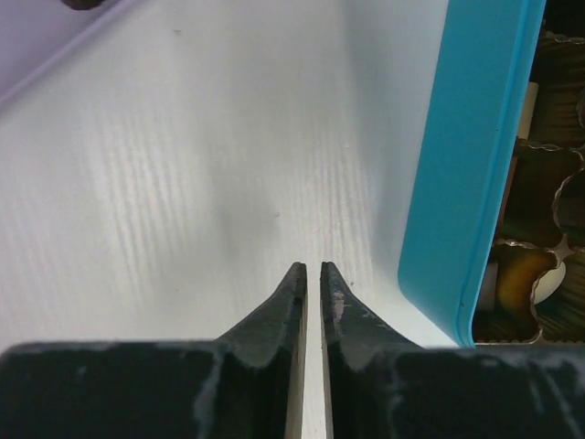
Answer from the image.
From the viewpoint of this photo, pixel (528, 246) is 16.8 centimetres away.
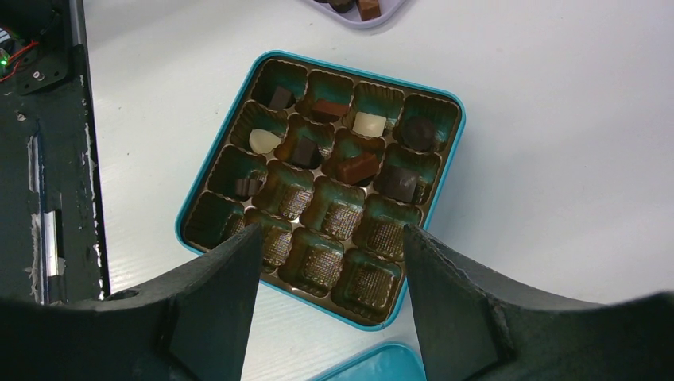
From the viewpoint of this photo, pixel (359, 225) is 26.2 centimetres away.
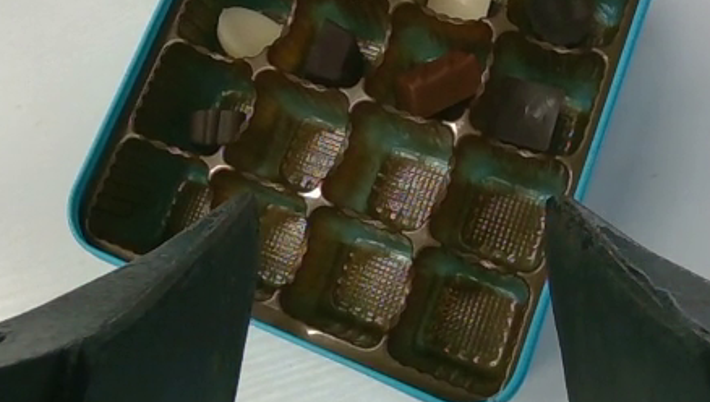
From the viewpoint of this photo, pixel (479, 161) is 27.4 centimetres away.
